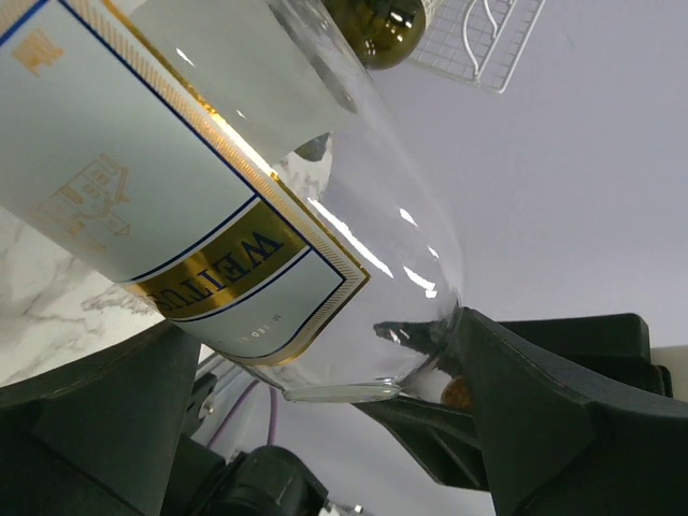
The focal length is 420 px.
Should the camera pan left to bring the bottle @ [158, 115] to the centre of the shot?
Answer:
Yes
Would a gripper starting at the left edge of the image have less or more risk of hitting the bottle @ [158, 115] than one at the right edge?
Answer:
More
